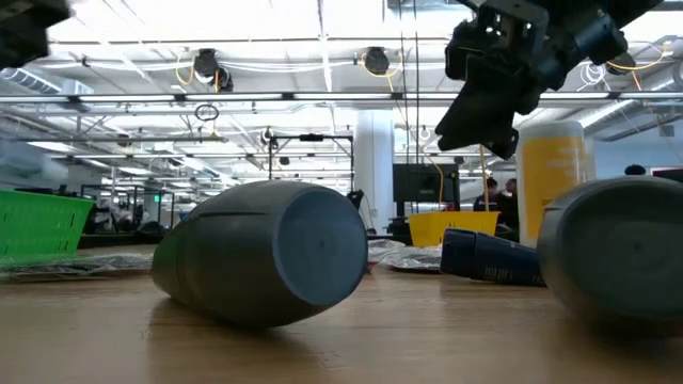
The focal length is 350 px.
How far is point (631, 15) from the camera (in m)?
0.354
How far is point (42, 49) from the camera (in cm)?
30.3
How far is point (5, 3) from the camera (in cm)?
22.0
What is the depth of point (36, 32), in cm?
29.0
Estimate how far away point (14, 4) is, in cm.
22.3
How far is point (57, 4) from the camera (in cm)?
23.2
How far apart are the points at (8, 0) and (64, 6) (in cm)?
2.9
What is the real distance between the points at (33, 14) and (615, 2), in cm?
50.6
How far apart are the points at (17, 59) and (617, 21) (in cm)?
58.0
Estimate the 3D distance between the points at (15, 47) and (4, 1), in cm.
9.8
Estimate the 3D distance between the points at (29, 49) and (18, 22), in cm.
2.7
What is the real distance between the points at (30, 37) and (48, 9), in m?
0.086
